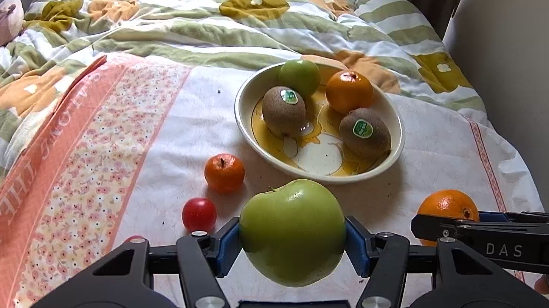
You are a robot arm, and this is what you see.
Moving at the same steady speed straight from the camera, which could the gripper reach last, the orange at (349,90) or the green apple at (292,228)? the orange
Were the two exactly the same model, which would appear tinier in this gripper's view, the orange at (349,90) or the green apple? the orange
